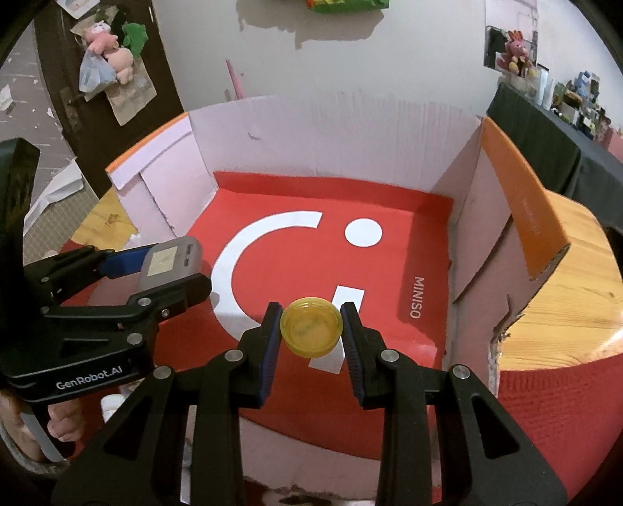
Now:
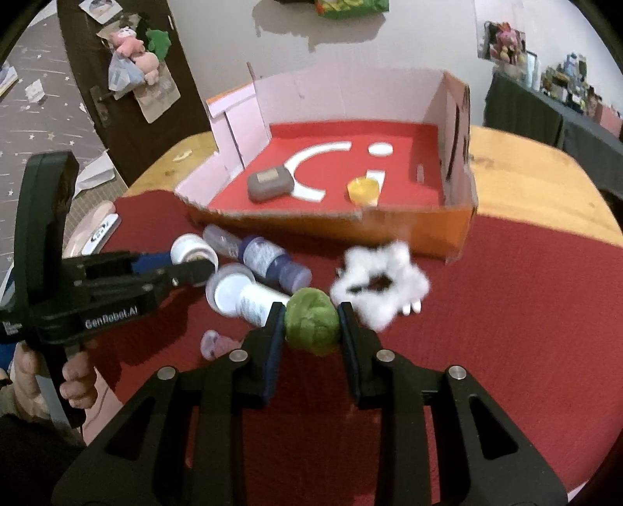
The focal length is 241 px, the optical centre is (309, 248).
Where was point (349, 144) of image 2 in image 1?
[318, 217]
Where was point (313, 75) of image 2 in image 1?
[269, 105]
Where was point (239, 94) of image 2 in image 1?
[164, 139]
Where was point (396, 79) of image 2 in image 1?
[401, 120]
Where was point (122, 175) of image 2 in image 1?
[92, 185]
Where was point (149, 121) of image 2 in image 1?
[121, 123]
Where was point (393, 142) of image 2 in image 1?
[384, 220]
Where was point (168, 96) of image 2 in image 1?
[143, 95]
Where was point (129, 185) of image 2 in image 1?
[99, 194]
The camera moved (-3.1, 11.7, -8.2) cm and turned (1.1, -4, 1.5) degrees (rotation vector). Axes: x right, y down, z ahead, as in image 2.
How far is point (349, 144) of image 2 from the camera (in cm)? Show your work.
Match in image 1: (318, 217)
Lens distortion: too large to triangulate
Estimated depth ~ 30.7 cm
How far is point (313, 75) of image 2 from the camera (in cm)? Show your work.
Match in image 1: (269, 105)
Lens distortion: too large to triangulate
Estimated depth ~ 27.0 cm
